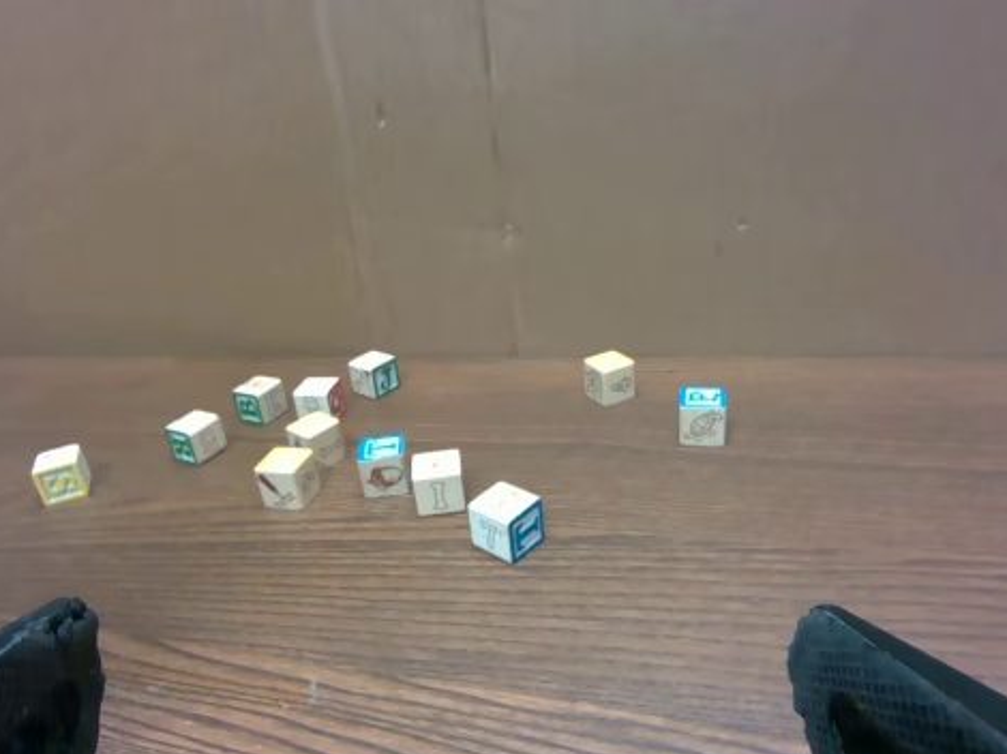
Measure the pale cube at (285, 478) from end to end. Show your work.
True size ≈ 4.2 cm
Edges: (256, 478), (320, 478)
Size in pixels = 320 - 256 = 64 px
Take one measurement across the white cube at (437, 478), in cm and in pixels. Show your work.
True size ≈ 3.8 cm
Edges: (434, 453), (441, 513)
Size in pixels = √((441 - 434)² + (513 - 453)²) = 60 px
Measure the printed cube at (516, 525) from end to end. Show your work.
True size ≈ 4.6 cm
Edges: (472, 504), (543, 539)
Size in pixels = √((543 - 472)² + (539 - 504)²) = 79 px
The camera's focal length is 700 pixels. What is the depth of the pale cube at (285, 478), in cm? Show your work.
Distance = focal length × true size / size in pixels = 700 × 4.2 / 64 = 45.9 cm
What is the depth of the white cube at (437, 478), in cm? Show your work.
Distance = focal length × true size / size in pixels = 700 × 3.8 / 60 = 44.3 cm
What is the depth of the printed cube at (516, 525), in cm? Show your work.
Distance = focal length × true size / size in pixels = 700 × 4.6 / 79 = 40.8 cm
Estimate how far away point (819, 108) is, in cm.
49.8
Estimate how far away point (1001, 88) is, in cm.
46.4
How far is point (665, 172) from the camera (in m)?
0.548
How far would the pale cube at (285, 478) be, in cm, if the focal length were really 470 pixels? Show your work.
Distance = focal length × true size / size in pixels = 470 × 4.2 / 64 = 30.8 cm
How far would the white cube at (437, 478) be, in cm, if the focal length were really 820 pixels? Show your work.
Distance = focal length × true size / size in pixels = 820 × 3.8 / 60 = 51.9 cm
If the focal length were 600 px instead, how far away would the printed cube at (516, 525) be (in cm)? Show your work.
Distance = focal length × true size / size in pixels = 600 × 4.6 / 79 = 34.9 cm
